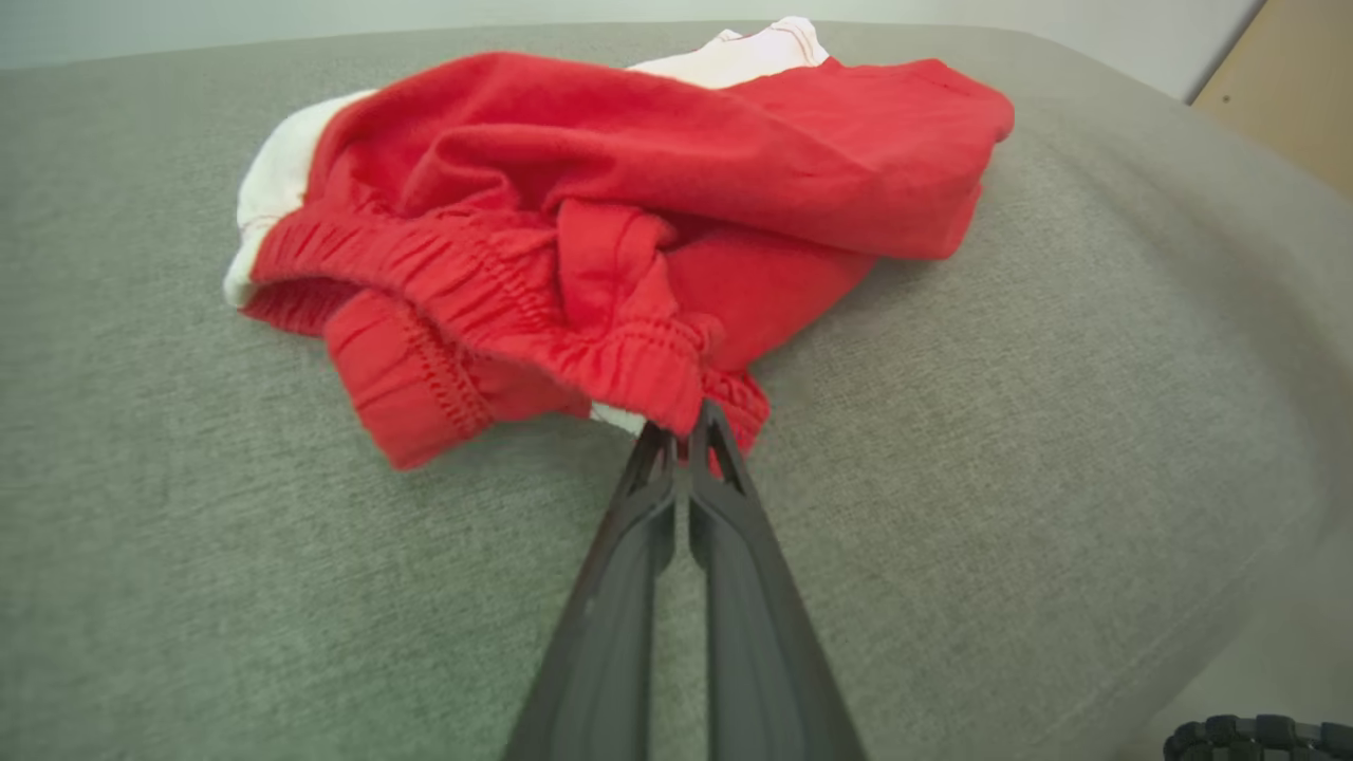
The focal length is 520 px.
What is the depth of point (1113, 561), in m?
0.14
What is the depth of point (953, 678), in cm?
11.8
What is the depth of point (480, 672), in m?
0.10
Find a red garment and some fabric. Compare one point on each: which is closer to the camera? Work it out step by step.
Red garment: pixel (575, 230), depth ≈ 10.6 cm
Fabric: pixel (1050, 461), depth ≈ 15.4 cm
Compare the depths: 10.6 < 15.4
Answer: red garment
